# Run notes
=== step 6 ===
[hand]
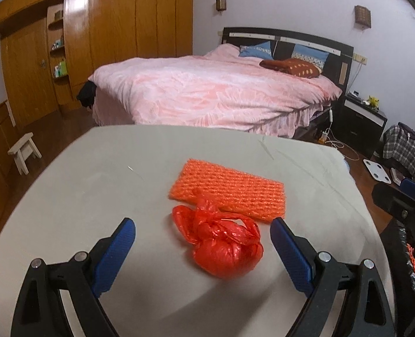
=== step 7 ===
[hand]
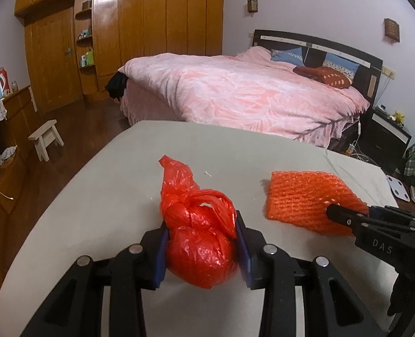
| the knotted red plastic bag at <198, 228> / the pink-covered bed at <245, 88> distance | 53 centimeters |
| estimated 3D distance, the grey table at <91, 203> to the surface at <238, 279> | 19 centimeters |
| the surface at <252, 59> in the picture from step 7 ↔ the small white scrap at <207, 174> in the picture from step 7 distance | 220 centimeters |
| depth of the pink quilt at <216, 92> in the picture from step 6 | 55 centimeters |
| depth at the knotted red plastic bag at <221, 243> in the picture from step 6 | 13 centimeters |
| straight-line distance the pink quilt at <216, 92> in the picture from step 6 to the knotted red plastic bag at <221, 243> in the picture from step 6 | 52 centimeters |
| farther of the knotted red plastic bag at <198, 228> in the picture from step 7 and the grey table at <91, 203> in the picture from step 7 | The grey table |
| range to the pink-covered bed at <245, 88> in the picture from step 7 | 52 centimeters |
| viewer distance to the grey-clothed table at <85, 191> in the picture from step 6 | 21 centimeters |
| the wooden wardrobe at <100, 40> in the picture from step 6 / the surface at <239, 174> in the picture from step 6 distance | 301 centimeters |
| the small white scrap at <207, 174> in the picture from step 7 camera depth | 24 centimeters |
